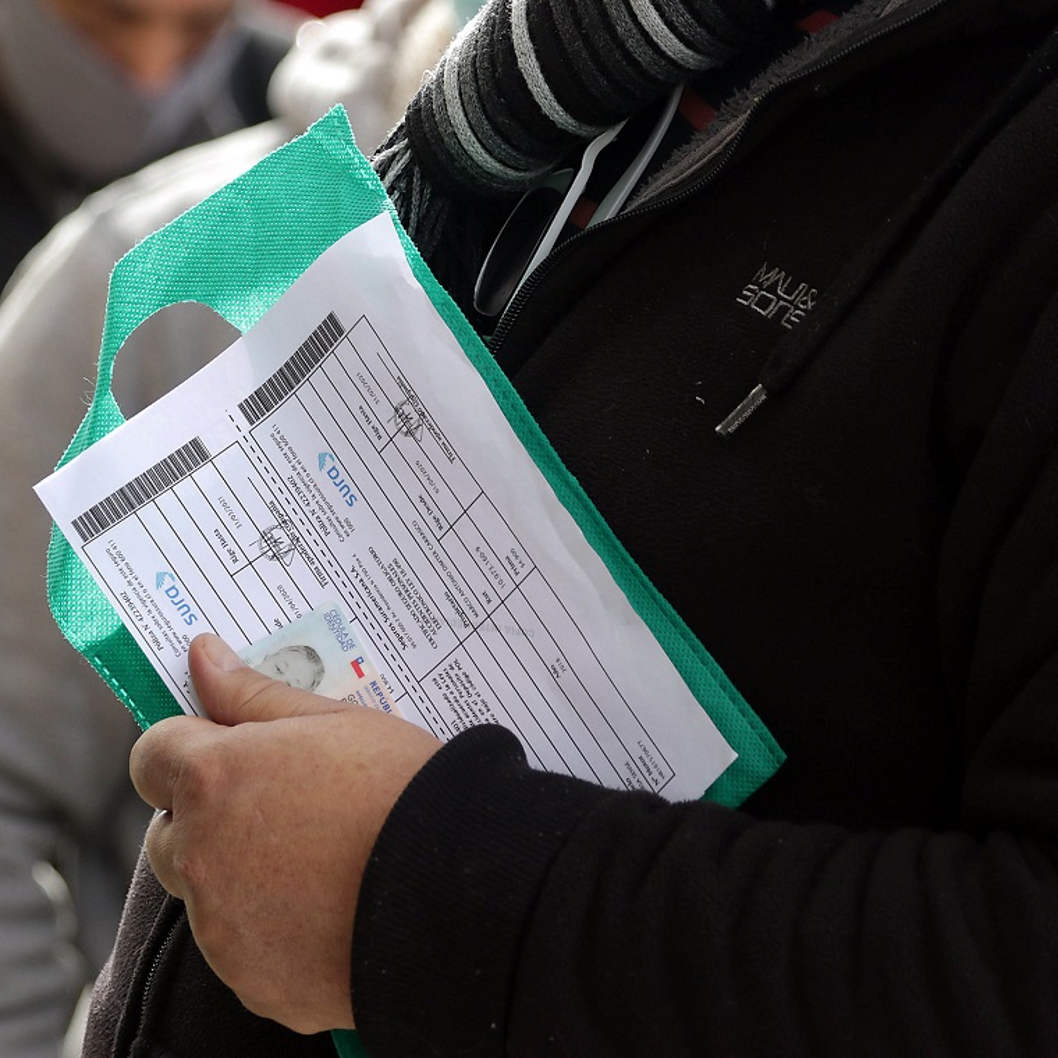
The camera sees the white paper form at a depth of 70.6 cm.
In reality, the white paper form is 13.8 cm wide.
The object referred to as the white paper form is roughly 21.3 cm long.
